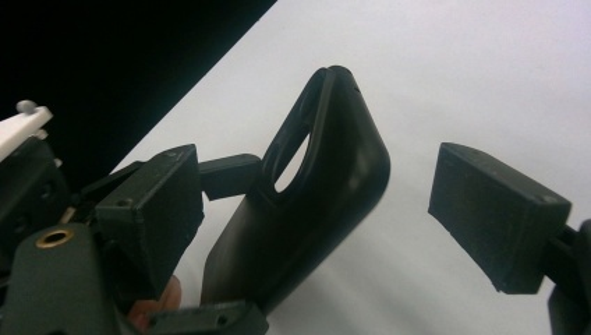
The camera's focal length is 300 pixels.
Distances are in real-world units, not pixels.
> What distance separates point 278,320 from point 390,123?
178 millimeters.
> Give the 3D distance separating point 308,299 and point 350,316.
32 millimeters.
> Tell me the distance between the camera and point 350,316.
192 millimeters.
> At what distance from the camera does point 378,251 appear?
205 millimeters.
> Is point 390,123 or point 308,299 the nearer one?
Point 308,299.
